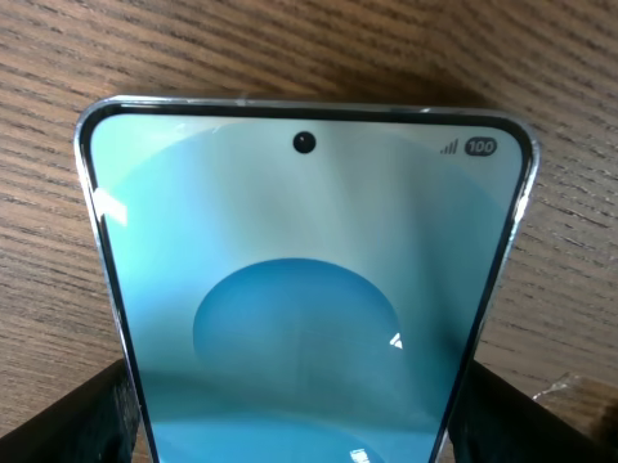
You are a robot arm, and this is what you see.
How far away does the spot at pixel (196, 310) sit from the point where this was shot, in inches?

About 2.9 inches from the camera.

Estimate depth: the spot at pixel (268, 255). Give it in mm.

68 millimetres or so.

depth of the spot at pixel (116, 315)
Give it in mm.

It's 73 millimetres away.

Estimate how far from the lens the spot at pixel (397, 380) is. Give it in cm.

It's 8.2 centimetres away.

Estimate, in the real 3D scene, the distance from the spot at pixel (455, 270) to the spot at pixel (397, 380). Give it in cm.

They're about 2.7 centimetres apart.

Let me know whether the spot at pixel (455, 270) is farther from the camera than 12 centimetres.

No

